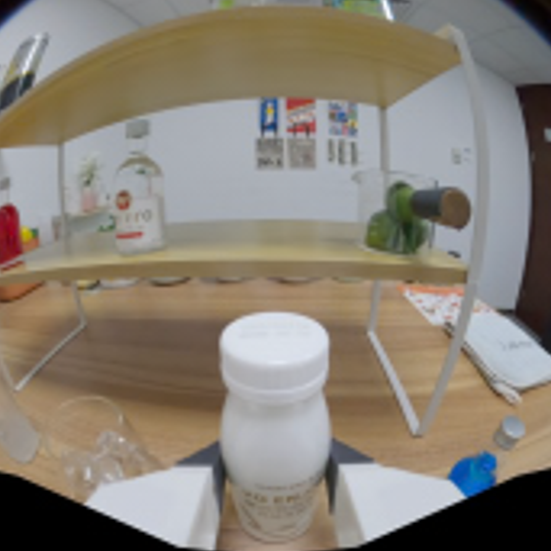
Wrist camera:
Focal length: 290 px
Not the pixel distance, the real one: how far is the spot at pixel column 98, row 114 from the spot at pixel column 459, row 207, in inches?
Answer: ~14.4 inches
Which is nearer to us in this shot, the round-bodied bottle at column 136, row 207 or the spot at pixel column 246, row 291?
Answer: the round-bodied bottle at column 136, row 207
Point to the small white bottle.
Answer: column 275, row 426
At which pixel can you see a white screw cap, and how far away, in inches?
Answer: column 275, row 352, 3.1 inches
